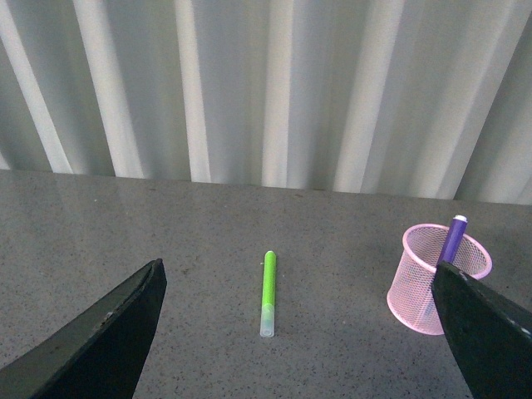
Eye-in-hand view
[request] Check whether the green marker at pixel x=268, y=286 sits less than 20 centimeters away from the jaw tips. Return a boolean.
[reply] False
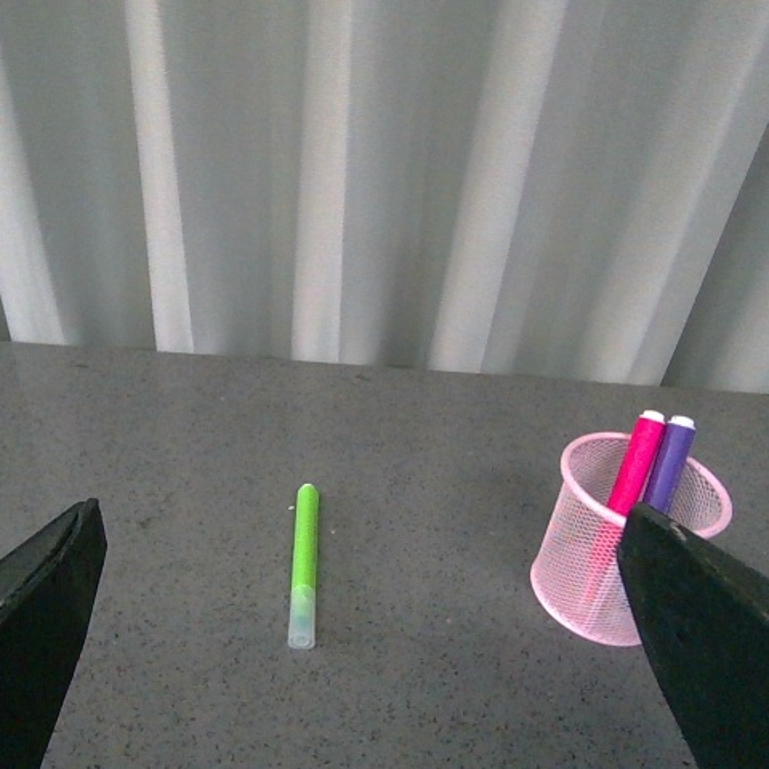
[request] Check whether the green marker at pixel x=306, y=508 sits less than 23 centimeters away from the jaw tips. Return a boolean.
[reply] False
